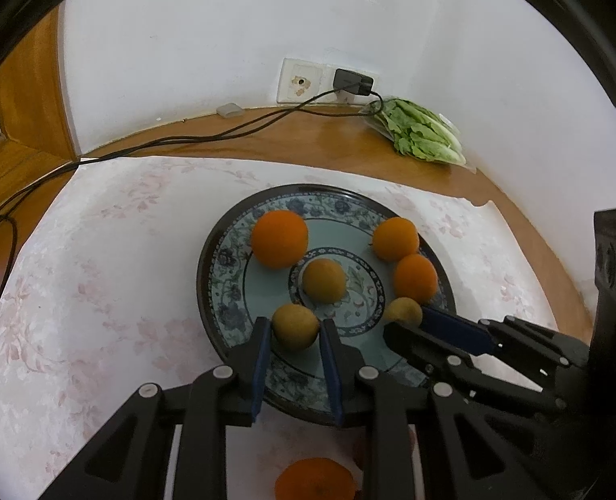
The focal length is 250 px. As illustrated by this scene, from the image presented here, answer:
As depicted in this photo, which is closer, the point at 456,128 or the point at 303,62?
the point at 303,62

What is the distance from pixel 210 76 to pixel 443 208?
369 millimetres

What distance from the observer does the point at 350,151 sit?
0.32 metres

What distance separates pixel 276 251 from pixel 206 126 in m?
0.26

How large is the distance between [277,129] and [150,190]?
0.666ft

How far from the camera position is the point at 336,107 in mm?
451

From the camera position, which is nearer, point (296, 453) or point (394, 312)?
point (296, 453)

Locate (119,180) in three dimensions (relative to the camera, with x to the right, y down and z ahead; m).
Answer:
(-0.186, -0.073, 0.187)

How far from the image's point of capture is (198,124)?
293 millimetres

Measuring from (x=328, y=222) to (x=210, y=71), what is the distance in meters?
0.29

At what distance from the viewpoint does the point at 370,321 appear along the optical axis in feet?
0.49

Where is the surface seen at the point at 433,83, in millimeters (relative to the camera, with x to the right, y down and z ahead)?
(340, -444, 486)

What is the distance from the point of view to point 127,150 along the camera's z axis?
0.727ft

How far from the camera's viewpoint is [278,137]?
30.4 centimetres

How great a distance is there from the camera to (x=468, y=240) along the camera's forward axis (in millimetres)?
250

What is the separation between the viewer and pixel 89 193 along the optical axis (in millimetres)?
167
